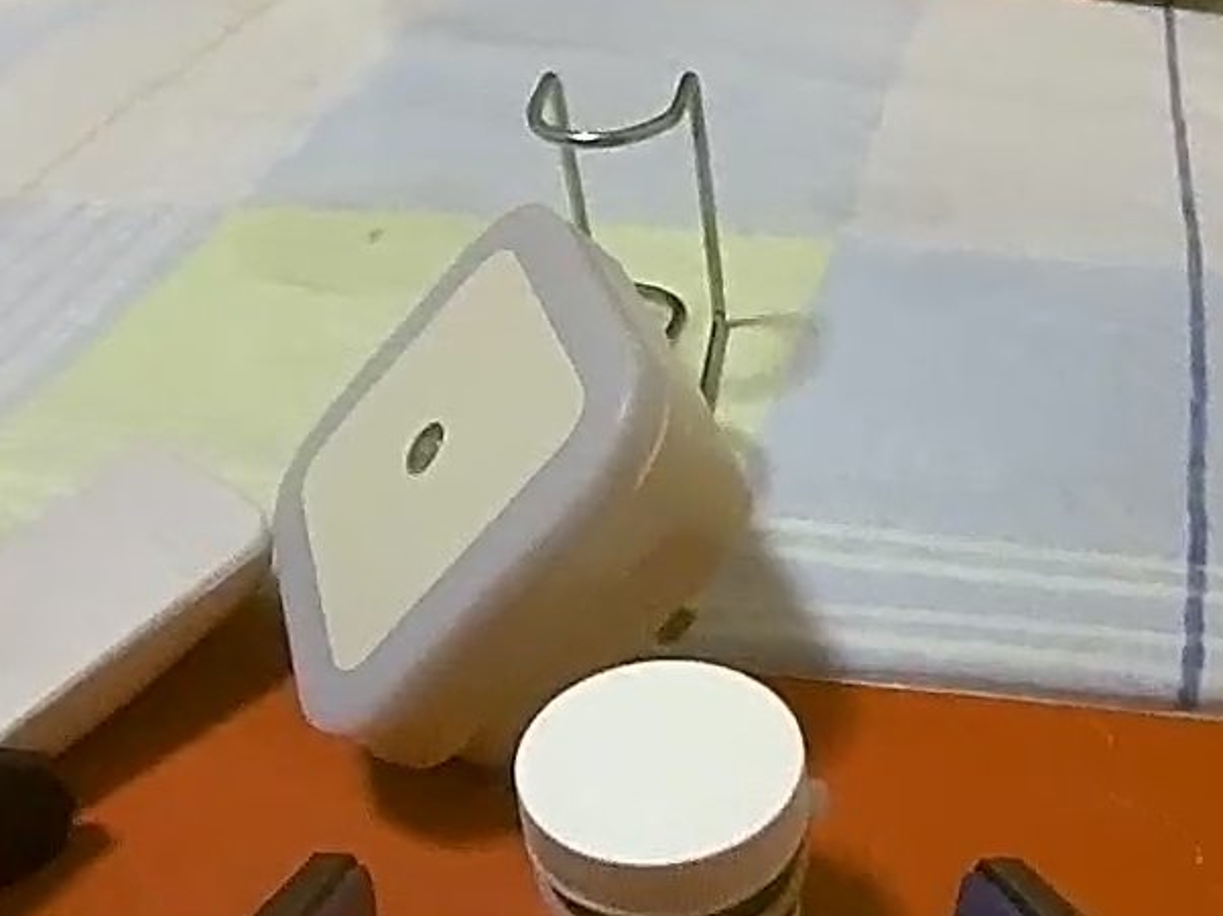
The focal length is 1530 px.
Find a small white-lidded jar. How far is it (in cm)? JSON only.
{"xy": [661, 782], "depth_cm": 15.7}
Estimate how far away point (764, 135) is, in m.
0.36
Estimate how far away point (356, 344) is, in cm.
29.7
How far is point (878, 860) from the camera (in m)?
0.19
